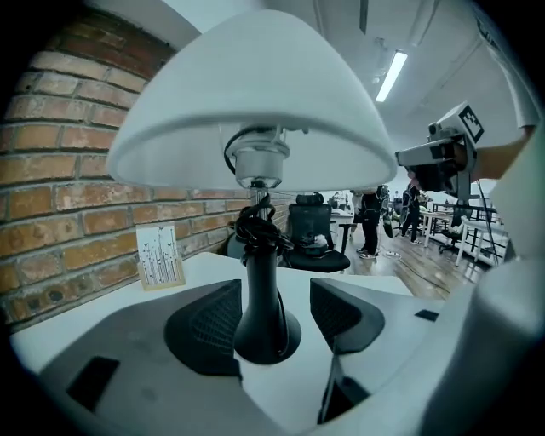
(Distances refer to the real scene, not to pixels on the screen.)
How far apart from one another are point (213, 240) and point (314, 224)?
1.144 metres

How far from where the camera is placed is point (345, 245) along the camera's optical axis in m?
1.057

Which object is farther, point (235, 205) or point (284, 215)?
point (284, 215)

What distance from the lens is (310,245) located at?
3.734 feet

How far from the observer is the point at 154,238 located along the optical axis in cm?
21.8

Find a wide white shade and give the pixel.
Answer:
[248, 102]

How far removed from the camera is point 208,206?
447 mm

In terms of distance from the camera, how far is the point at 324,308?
7.0 cm

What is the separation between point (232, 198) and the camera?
57.8 cm

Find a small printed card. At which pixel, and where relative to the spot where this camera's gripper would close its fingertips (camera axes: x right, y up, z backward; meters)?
[158, 255], offset (-0.258, -0.028, -0.108)

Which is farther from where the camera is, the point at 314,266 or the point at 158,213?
the point at 314,266

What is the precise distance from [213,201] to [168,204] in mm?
182

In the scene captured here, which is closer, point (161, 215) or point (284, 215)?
point (161, 215)

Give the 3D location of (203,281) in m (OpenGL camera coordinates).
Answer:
(-0.171, -0.155, -0.269)

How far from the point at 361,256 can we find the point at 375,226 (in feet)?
1.770

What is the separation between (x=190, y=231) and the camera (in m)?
0.376

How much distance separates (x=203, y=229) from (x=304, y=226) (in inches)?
44.76

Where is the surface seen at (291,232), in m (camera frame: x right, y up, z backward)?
(0.197, -0.162, -1.408)

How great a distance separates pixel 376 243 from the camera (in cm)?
169.8
